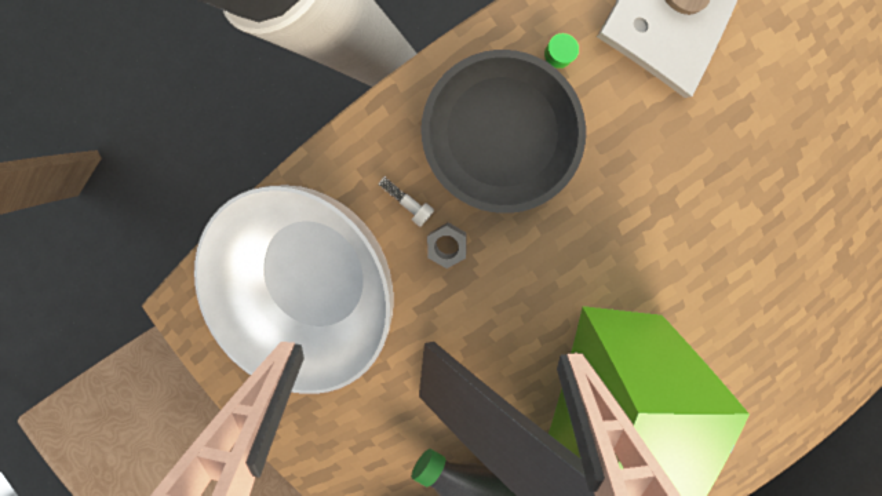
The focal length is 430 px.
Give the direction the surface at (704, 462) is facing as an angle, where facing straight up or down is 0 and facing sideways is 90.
About 0 degrees.
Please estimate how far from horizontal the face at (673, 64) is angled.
About 0 degrees.
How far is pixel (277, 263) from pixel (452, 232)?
About 0.140 m.
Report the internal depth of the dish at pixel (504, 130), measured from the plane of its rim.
About 0.023 m.
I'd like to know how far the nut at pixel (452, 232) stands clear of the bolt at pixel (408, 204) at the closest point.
About 0.008 m.
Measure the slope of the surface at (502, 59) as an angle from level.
About 73 degrees.
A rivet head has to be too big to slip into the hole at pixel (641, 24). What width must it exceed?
About 0.011 m.
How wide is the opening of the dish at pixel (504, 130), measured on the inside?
About 0.093 m.
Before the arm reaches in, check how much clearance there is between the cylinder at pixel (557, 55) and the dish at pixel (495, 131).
About 0.006 m.
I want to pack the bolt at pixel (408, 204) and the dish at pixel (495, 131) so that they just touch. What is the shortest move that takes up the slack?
About 0.020 m.
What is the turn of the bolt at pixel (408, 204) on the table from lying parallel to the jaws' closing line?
About 37 degrees.
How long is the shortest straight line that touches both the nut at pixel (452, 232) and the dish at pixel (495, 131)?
About 0.022 m.
